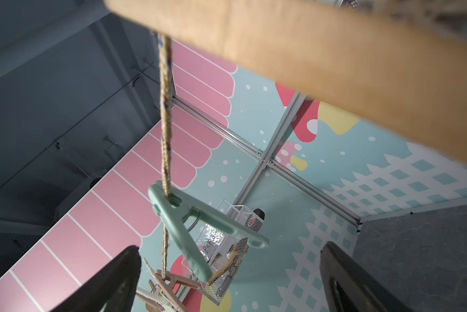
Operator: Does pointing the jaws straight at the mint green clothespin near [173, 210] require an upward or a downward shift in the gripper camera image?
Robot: up
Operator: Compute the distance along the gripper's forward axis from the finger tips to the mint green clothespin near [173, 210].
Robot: roughly 0.017 m
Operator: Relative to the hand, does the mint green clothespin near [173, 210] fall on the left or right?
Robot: left
